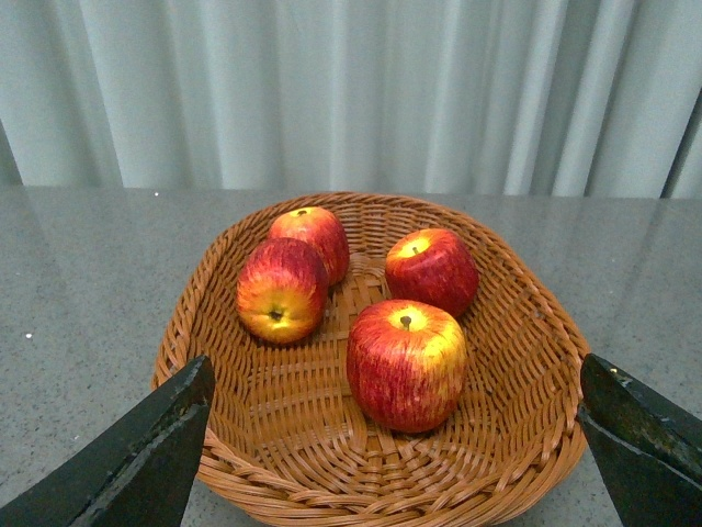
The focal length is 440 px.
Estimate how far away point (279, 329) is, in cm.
30.8
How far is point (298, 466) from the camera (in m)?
0.23
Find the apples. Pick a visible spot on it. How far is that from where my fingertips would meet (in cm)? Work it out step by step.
Where the fingertips would meet: at (389, 362), depth ≈ 10.2 cm
Apples: at (406, 363), depth ≈ 22.7 cm
Forward = object depth - fingertip depth = 22.7 - 10.2 = 12.5 cm
Right of the fingertips ≈ 2.0 cm
Down from the fingertips ≈ 2.7 cm
Total distance = √(forward² + right² + down²) = √(12.5² + 2.0² + 2.7²) = 12.9 cm
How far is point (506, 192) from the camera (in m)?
0.66
